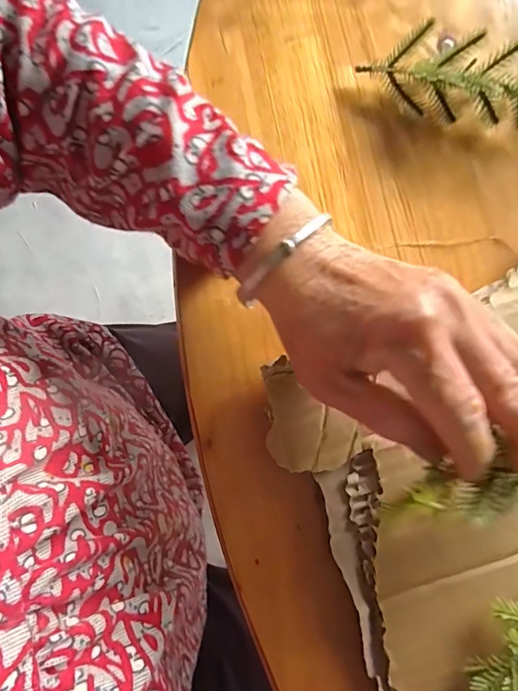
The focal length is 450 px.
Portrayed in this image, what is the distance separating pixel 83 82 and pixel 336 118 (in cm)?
17.2

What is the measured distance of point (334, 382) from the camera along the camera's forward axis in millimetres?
192

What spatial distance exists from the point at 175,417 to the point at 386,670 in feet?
1.010

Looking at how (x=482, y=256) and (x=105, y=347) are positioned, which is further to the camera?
(x=105, y=347)

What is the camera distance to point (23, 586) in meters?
0.174

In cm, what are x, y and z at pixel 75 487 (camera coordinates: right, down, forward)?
(-8.9, 6.9, 20.6)

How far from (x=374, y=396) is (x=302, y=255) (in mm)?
69

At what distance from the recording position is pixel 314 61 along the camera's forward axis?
1.055 feet

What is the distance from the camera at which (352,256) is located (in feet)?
0.668

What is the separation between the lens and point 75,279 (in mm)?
1026

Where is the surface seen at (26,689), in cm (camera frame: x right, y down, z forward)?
(-9.0, 13.2, 15.9)

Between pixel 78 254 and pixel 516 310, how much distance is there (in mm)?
958

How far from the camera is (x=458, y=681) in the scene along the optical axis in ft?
0.726

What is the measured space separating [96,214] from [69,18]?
0.293 feet

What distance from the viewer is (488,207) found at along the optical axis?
0.303m

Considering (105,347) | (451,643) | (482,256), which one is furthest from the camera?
(105,347)

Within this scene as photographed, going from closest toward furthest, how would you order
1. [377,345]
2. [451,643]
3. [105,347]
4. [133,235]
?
[377,345] → [451,643] → [105,347] → [133,235]

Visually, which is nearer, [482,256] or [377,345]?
[377,345]

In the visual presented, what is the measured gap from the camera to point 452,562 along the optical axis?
0.236 m

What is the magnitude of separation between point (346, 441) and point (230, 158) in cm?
15.3

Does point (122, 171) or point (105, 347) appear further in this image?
point (105, 347)

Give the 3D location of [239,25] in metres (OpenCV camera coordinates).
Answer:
(-0.016, -0.217, 0.319)

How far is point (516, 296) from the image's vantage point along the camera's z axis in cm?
27.2
